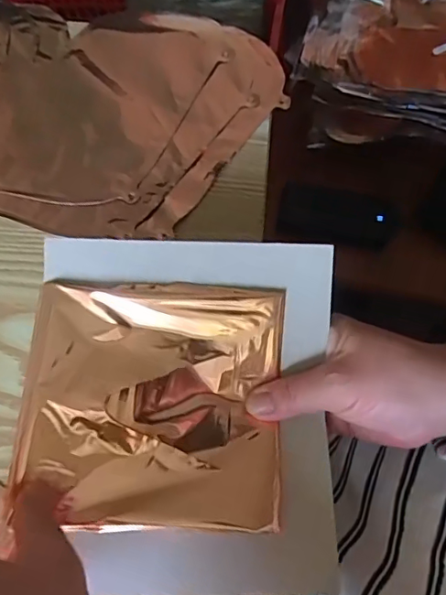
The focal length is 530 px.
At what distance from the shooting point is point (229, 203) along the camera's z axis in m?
0.39

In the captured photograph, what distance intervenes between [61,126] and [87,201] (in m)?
0.07

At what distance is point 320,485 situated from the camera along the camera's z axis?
0.978 ft

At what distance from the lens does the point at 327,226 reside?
74.4 centimetres

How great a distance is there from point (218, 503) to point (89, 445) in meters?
0.08

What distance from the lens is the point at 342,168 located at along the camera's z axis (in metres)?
0.77

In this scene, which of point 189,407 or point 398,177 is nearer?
point 189,407

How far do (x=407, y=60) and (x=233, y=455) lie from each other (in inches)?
26.92

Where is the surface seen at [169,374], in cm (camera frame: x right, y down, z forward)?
(-3.0, 4.4, 29.5)

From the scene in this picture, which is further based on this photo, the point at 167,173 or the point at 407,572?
the point at 167,173

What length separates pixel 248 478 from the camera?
0.949 feet

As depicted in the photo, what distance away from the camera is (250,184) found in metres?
0.40

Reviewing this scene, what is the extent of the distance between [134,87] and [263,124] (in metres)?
0.11

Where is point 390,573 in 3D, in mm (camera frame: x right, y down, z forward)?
(96, 158, 296)

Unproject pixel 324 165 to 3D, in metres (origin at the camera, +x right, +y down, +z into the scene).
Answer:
(0.149, -0.193, 0.782)

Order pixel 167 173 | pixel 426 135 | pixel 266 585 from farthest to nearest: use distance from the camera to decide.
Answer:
pixel 426 135
pixel 167 173
pixel 266 585

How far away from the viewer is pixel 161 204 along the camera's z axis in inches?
15.10

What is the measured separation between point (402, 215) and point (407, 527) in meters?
0.53

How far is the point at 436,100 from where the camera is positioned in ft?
2.41

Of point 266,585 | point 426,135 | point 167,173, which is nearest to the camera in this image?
point 266,585

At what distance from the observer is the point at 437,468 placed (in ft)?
1.05

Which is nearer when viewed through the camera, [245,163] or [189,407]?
[189,407]

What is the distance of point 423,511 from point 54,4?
2.881 feet
